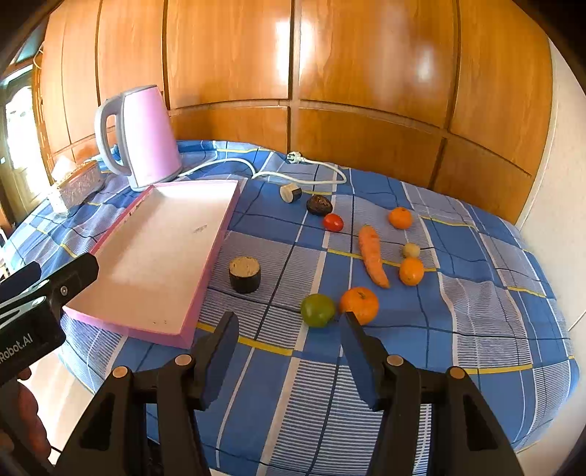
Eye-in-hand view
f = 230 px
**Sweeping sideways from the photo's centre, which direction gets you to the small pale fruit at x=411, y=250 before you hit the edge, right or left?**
right

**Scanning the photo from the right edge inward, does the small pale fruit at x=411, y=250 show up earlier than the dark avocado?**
yes

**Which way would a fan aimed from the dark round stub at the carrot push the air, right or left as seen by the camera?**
right

